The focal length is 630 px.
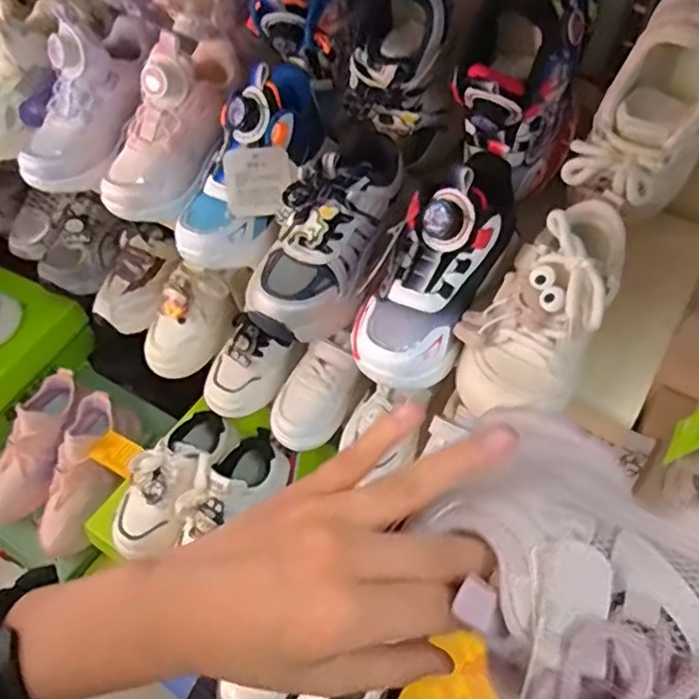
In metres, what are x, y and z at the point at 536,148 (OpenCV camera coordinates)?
(0.142, -0.154, 0.479)

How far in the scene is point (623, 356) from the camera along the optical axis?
1.497 ft

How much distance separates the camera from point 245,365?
0.698 m

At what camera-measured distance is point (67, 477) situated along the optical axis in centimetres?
76.6

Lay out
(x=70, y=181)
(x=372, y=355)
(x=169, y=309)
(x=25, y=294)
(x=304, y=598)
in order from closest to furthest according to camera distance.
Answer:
(x=304, y=598), (x=372, y=355), (x=70, y=181), (x=169, y=309), (x=25, y=294)

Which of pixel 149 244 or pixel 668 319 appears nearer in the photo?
pixel 668 319

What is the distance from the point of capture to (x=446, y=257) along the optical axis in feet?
1.451

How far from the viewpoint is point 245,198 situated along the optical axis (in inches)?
19.61

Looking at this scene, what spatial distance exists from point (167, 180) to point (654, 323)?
41.3 centimetres

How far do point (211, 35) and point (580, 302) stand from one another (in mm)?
395

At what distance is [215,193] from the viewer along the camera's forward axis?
0.512 meters

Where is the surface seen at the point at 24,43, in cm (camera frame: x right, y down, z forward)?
(-29.7, -28.0, 57.3)

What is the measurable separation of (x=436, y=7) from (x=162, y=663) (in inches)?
17.02

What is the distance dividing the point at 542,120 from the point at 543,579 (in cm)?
35.2

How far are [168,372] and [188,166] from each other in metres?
0.286

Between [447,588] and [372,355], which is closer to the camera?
[447,588]

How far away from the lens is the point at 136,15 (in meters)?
0.603

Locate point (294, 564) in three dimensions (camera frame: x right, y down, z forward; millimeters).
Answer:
(-20, 76, 222)

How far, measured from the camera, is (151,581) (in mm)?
236

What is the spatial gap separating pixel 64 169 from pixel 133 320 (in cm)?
23.9

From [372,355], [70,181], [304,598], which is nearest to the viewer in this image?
[304,598]

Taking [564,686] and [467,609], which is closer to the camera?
[564,686]

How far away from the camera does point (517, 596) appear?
0.683 feet
